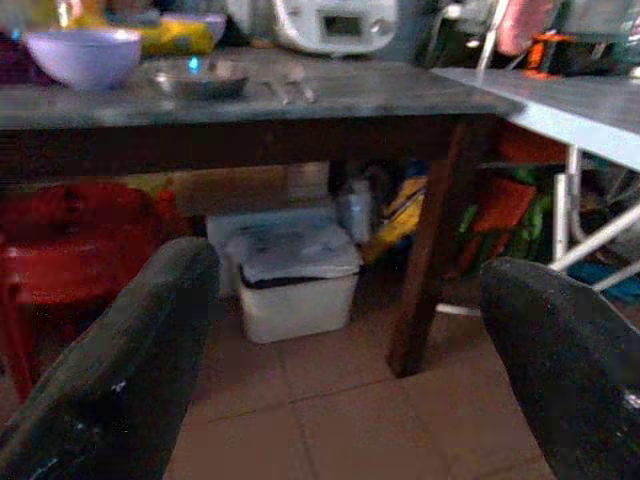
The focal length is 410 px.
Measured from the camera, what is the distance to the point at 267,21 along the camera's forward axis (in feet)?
3.50

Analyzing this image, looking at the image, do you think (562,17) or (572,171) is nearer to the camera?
(572,171)

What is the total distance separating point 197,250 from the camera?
9.2 cm

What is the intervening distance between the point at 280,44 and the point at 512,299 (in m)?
1.09

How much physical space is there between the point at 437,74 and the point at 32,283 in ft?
2.85

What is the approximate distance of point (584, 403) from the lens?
65 mm

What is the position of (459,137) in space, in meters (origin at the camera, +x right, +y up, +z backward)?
(0.231, 0.171, -0.694)

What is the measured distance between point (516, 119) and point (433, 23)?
1.657 ft

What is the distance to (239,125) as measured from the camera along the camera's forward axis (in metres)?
0.56

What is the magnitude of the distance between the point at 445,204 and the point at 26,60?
704 millimetres

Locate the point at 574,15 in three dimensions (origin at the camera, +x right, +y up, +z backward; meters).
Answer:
(0.621, 0.552, -1.006)

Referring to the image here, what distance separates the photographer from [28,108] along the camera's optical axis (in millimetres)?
486

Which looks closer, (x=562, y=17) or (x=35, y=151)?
(x=35, y=151)

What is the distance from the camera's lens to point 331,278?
1.04 meters

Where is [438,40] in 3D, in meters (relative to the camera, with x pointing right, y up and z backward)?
(0.313, 0.541, -1.111)

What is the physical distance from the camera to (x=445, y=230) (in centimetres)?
81.1

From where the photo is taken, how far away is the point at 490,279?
0.10 metres

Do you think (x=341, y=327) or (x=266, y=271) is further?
(x=341, y=327)

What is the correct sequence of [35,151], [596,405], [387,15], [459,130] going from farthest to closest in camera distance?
[387,15] > [459,130] > [35,151] > [596,405]

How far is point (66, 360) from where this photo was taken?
0.06m

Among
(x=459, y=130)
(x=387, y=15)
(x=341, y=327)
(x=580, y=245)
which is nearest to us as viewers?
(x=459, y=130)

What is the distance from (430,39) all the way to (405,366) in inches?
34.96

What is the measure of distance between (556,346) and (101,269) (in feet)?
2.63
